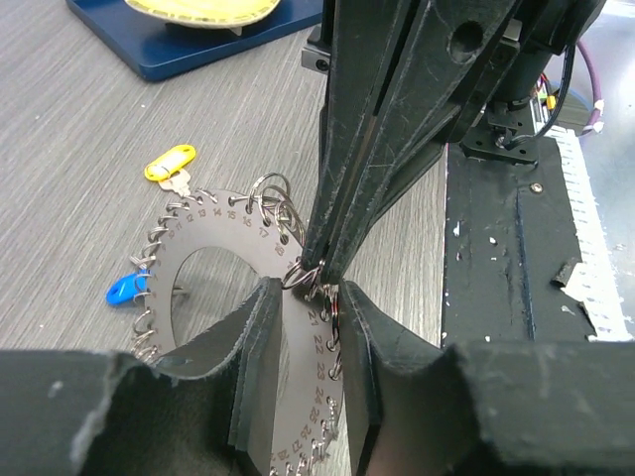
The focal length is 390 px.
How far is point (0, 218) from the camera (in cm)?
28.4
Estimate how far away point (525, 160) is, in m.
0.349
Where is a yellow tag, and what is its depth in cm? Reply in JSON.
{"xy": [180, 156], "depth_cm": 32.7}
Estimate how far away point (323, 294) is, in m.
0.147
